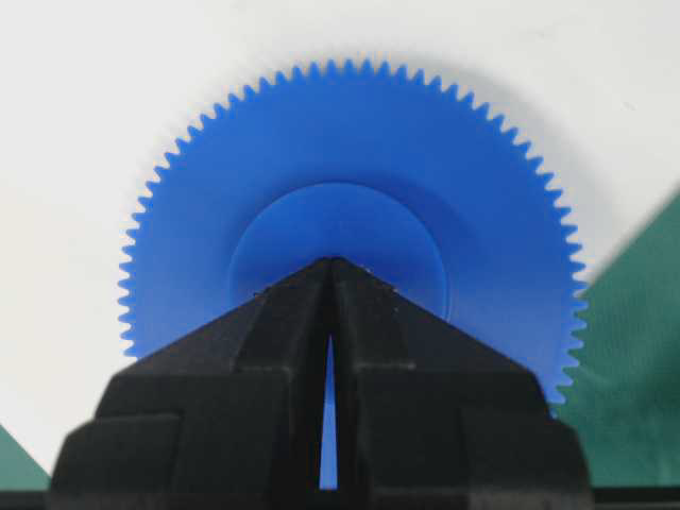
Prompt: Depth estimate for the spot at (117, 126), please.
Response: Close to 7.8 in.

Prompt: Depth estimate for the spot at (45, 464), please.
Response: Close to 8.2 in.

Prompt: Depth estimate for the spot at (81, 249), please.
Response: Close to 8.0 in.

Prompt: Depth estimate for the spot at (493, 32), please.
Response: Close to 7.2 in.

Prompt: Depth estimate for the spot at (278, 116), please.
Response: Close to 6.7 in.

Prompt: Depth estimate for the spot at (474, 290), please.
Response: Close to 6.7 in.

